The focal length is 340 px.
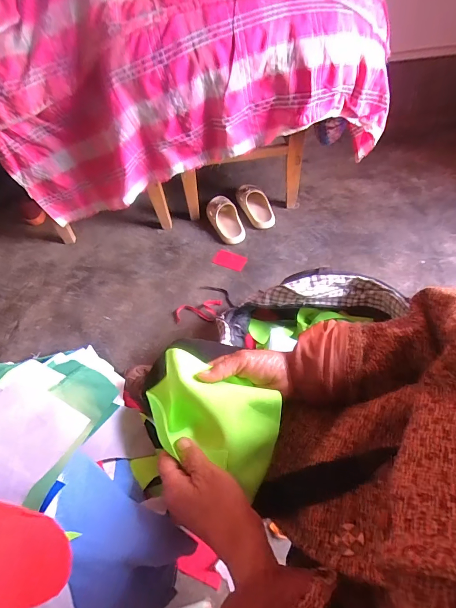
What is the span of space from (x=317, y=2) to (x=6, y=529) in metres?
0.97

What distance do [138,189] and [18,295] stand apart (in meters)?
0.52

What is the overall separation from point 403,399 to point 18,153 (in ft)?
3.43

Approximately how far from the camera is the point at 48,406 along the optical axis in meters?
0.33

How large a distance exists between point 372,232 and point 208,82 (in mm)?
693

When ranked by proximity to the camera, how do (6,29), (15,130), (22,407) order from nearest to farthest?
(22,407)
(6,29)
(15,130)

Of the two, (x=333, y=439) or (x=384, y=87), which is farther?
(x=384, y=87)

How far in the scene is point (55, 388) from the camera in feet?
1.15

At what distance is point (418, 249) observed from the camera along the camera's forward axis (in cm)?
105.8

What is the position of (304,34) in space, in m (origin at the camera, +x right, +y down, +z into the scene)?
(0.157, -0.556, 0.704)

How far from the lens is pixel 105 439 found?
34.2 cm

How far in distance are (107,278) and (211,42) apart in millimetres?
694

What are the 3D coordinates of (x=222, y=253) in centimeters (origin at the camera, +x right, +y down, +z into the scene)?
(-1.7, -16.3, 111.3)

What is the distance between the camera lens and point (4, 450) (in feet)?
0.92

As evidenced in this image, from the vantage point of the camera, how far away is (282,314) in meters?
0.95

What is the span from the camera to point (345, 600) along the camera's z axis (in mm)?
266

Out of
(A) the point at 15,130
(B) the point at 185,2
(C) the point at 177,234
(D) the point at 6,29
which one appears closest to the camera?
(B) the point at 185,2

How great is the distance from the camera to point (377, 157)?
4.171ft

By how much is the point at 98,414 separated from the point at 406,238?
1063 millimetres

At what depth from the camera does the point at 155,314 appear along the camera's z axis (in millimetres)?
1008

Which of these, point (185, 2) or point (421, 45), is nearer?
point (185, 2)

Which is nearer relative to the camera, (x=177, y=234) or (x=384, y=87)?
(x=384, y=87)

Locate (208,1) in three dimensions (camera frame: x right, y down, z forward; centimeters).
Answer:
(-3.7, -59.6, 67.6)
